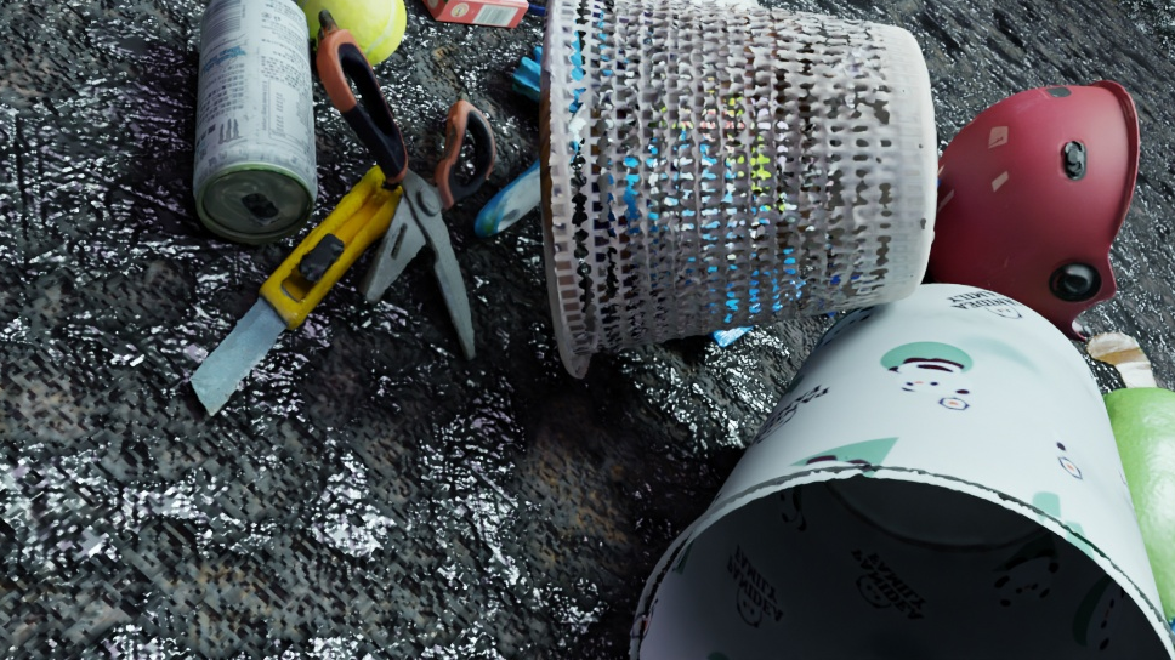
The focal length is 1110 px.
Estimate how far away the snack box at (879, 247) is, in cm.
89.6
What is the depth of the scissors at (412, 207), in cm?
64.4
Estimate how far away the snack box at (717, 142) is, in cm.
87.6
